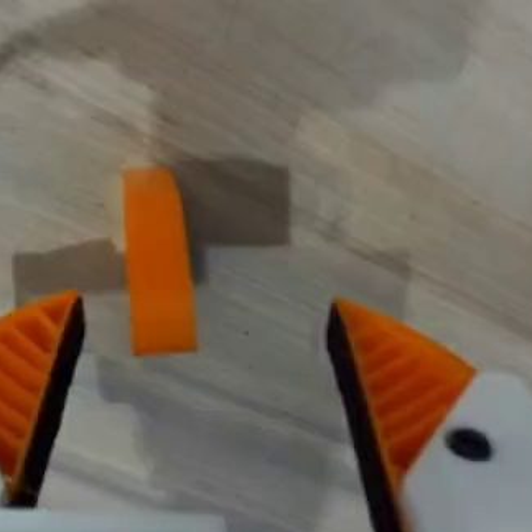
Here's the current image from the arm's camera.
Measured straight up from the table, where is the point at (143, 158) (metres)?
0.000 m

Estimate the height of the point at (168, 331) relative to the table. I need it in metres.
0.085 m

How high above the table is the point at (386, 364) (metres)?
0.118 m

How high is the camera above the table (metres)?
0.245 m

